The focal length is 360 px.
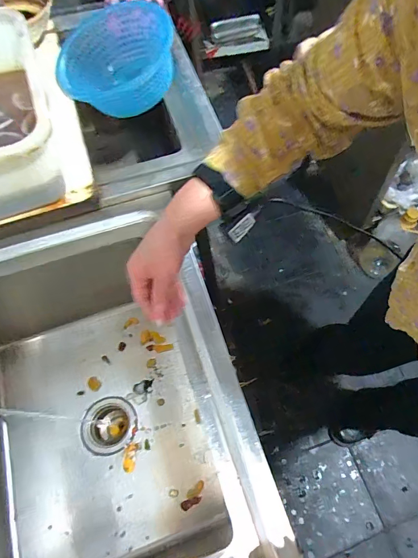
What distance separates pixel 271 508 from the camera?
1.498 ft

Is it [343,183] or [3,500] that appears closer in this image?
[3,500]

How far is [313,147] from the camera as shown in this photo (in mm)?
426

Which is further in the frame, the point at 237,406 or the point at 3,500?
the point at 3,500

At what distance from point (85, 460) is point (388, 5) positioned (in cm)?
83.8

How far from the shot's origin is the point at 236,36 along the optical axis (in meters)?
1.888

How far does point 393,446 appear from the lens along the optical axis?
3.625 feet

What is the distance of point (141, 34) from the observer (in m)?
0.858

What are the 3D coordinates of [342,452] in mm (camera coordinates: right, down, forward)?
(465, 599, 1132)

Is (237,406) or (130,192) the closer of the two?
(237,406)

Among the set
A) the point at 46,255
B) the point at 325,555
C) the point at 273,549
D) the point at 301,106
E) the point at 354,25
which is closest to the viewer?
the point at 354,25

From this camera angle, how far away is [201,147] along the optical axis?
75.9cm

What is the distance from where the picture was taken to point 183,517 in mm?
657

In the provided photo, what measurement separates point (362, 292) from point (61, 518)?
1196mm

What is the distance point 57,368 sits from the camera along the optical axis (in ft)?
2.670

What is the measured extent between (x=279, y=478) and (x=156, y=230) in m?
1.014

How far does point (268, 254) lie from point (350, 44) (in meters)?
1.200

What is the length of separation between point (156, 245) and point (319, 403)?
3.215 feet

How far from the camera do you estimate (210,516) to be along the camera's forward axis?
64.8 cm

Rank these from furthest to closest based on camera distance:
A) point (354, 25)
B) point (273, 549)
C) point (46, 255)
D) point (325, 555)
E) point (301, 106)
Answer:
point (325, 555) → point (46, 255) → point (273, 549) → point (301, 106) → point (354, 25)

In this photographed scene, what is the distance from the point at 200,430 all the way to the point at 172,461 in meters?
0.080

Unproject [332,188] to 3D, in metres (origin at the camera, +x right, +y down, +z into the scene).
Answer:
(0.432, -0.302, 1.180)

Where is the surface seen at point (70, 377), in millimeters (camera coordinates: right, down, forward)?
(-290, 220, 809)
